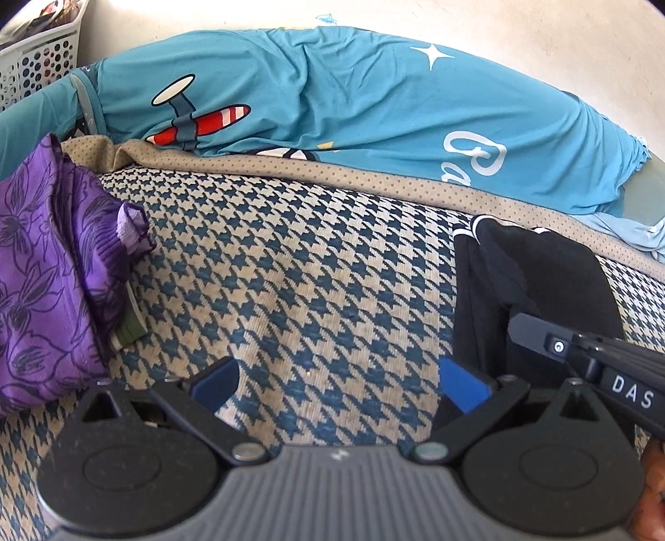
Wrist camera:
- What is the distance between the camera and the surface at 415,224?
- 297 mm
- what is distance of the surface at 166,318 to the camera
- 206 mm
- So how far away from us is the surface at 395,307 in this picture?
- 233 mm
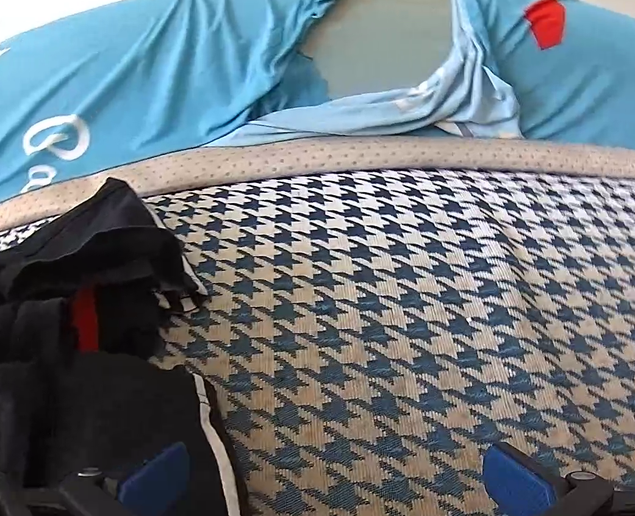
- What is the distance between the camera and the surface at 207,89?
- 374 mm
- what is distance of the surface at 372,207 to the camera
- 331 mm
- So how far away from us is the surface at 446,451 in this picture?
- 192 mm
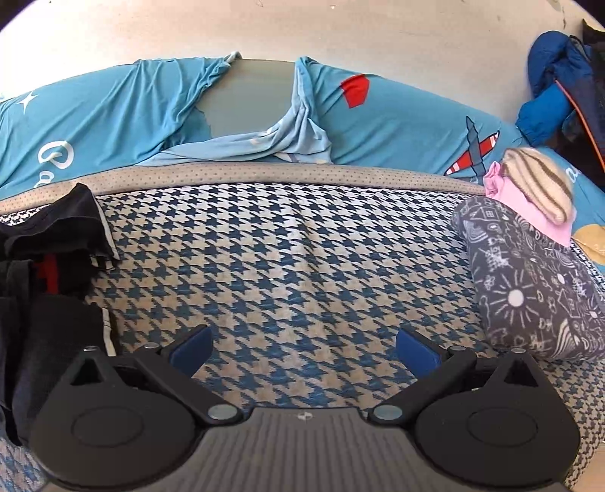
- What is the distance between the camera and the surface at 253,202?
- 332 mm
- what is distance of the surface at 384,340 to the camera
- 233 mm
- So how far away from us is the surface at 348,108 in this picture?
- 385 mm
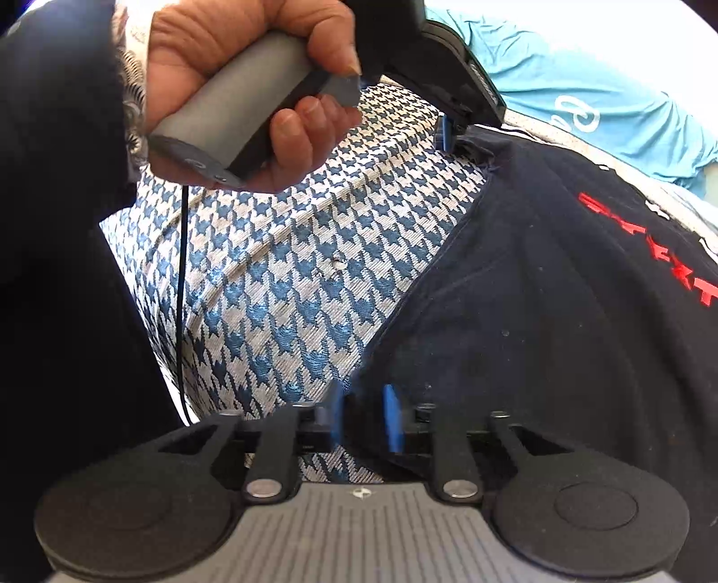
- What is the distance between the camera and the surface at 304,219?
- 239 mm
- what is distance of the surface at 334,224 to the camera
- 244 mm
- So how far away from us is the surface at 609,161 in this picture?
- 364 mm
